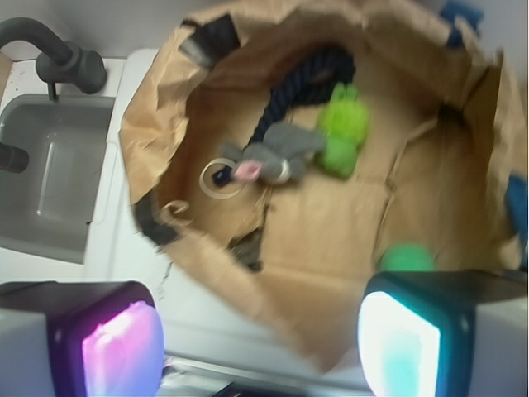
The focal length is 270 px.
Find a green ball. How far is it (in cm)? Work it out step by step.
Pixel: (402, 256)
Endpoints: (382, 257), (433, 257)
Size in pixels = 433 − 382 = 51 px
Physical size ≈ 3.9 cm
Depth = focal length × physical size / size in pixels = 270 × 3.9 / 51 = 20.6 cm
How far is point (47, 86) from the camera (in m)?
0.312
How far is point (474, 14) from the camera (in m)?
0.150
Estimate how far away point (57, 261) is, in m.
0.290
